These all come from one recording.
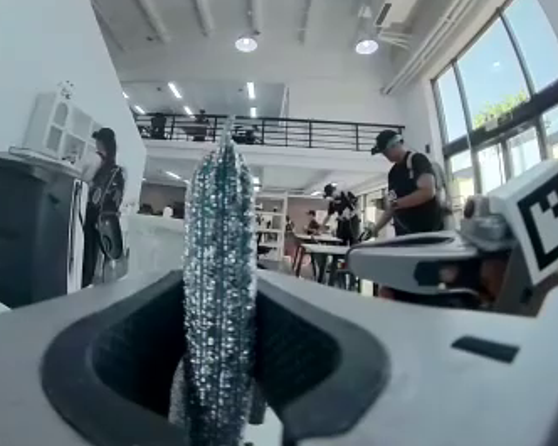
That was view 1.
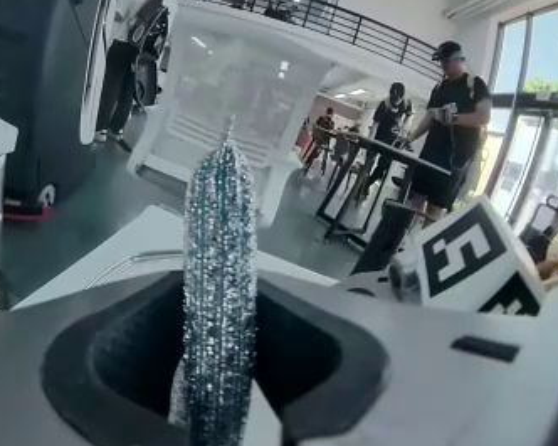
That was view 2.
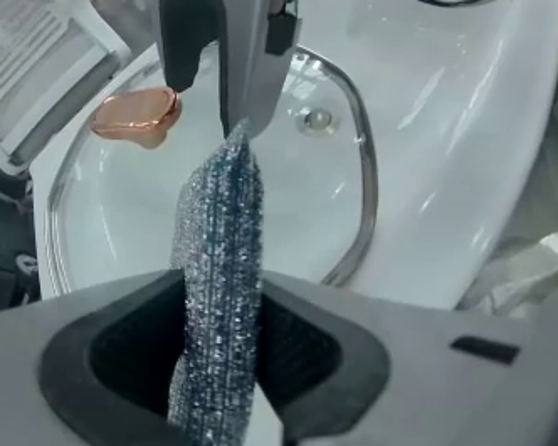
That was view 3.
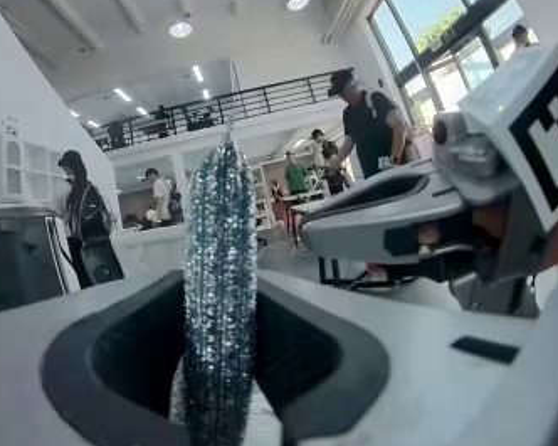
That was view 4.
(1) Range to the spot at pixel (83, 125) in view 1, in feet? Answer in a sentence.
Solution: The spot at pixel (83, 125) in view 1 lies at roughly 7.6 feet from the camera.
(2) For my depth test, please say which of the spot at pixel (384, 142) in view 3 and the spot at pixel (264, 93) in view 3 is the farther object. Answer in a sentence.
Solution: From the camera's viewpoint, the farther of the spot at pixel (384, 142) in view 3 and the spot at pixel (264, 93) in view 3 is the spot at pixel (384, 142) in view 3.
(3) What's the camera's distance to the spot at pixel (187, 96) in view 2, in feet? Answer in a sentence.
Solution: In camera coordinates, the spot at pixel (187, 96) in view 2 has a depth of 2.2 feet.
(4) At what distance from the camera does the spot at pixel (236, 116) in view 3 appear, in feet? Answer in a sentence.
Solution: The photo places the spot at pixel (236, 116) in view 3 at a depth of 0.4 feet.
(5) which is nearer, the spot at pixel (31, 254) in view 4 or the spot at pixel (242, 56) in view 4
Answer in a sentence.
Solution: Of the spot at pixel (31, 254) in view 4 and the spot at pixel (242, 56) in view 4, nearest the camera position is the spot at pixel (31, 254) in view 4.
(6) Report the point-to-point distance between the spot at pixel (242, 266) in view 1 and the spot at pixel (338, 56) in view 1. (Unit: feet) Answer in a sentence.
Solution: The distance of the spot at pixel (242, 266) in view 1 from the spot at pixel (338, 56) in view 1 is about 24.1 feet.
